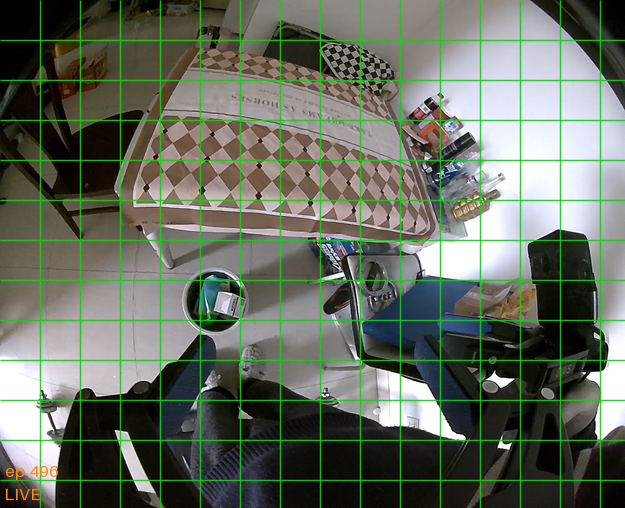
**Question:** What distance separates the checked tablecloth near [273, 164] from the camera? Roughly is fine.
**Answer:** roughly 0.51 m

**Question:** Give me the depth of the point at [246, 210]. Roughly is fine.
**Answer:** roughly 0.48 m

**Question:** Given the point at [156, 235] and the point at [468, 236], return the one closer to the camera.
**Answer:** the point at [156, 235]

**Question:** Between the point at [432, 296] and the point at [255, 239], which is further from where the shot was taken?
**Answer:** the point at [255, 239]

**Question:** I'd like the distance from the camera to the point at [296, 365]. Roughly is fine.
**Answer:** roughly 1.16 m

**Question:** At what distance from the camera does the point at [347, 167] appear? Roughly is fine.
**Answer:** roughly 0.62 m

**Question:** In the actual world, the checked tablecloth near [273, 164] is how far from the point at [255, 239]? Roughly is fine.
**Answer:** roughly 0.76 m

